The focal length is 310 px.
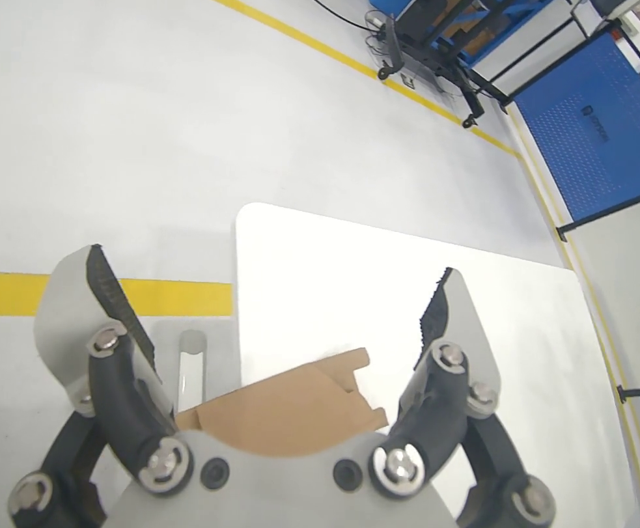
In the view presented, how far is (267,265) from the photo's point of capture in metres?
0.310

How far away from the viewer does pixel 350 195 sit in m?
1.432

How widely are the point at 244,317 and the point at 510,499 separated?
0.778ft

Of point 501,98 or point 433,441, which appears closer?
point 433,441

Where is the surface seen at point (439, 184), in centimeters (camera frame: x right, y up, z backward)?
(73.0, 48.9, -197.9)

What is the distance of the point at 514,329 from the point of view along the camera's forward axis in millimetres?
582

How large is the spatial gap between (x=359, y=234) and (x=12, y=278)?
78.3cm

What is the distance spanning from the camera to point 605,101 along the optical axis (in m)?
2.758

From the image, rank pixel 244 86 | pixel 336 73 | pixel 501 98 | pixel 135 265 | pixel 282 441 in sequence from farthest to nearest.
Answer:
1. pixel 501 98
2. pixel 336 73
3. pixel 244 86
4. pixel 135 265
5. pixel 282 441

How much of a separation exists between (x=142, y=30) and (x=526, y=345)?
1.526 m

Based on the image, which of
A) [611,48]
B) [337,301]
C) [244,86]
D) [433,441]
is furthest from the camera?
[611,48]

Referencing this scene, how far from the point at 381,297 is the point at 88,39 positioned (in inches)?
49.95

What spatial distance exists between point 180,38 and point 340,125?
2.676 feet

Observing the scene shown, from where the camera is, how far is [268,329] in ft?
0.948

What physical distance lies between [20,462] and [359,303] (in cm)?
74.7

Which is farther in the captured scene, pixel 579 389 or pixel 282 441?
pixel 579 389

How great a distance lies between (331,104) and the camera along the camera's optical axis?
160.2cm

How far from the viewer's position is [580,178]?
2.914 meters

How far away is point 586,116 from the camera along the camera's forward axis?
2882 millimetres

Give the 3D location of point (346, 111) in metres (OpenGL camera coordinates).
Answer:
(0.144, 0.813, -1.655)

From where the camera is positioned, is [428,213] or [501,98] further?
[501,98]

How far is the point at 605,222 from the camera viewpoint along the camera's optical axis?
9.077 ft

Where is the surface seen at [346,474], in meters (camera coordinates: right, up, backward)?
(0.005, -0.040, -0.060)
